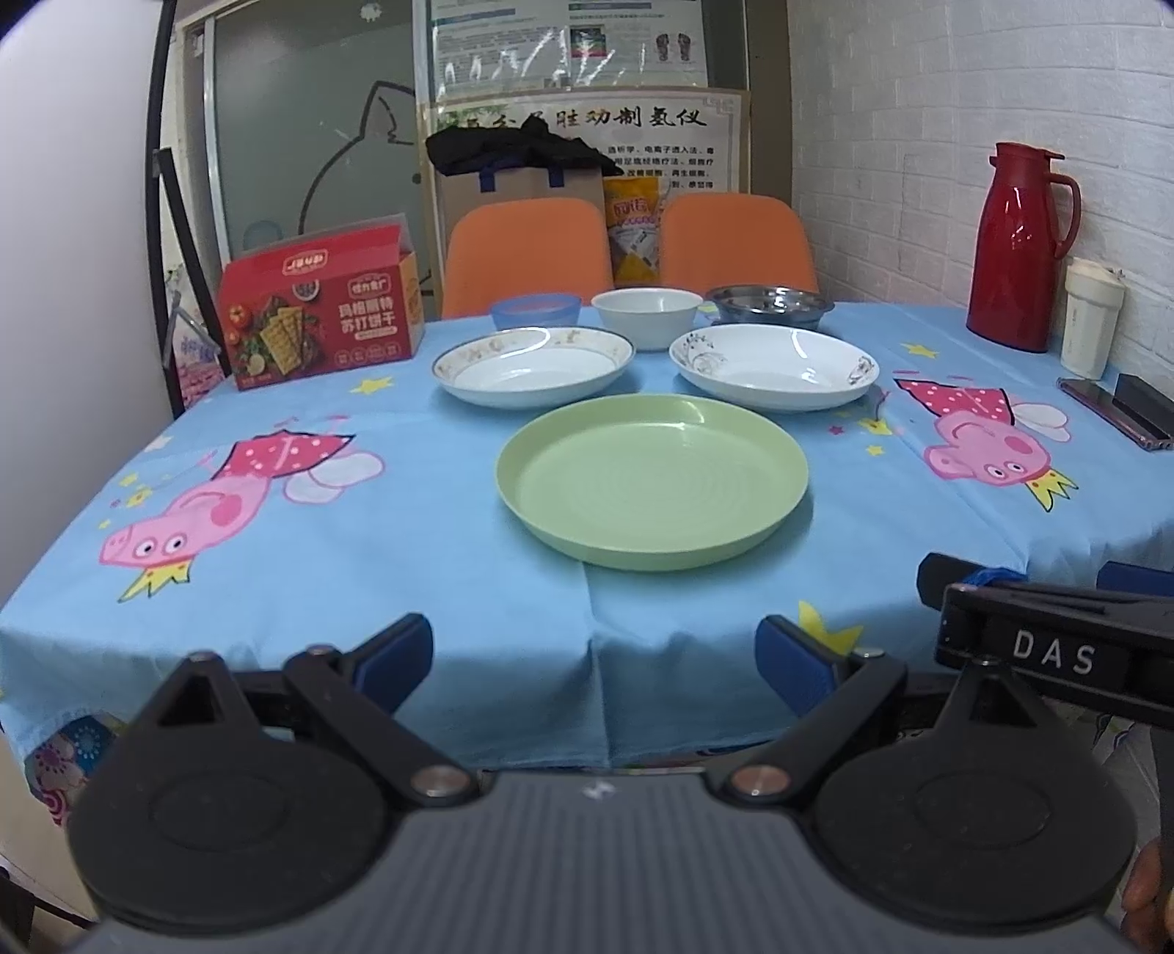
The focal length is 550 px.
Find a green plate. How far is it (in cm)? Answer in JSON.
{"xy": [654, 479], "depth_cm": 32.8}
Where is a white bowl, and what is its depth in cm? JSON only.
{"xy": [646, 318], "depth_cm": 50.4}
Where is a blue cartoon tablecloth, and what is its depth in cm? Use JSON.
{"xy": [412, 558], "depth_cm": 27.1}
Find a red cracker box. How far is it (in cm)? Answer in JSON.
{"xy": [323, 314], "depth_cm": 52.0}
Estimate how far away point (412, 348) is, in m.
0.577
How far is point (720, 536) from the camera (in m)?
0.275
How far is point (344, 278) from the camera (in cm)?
50.7
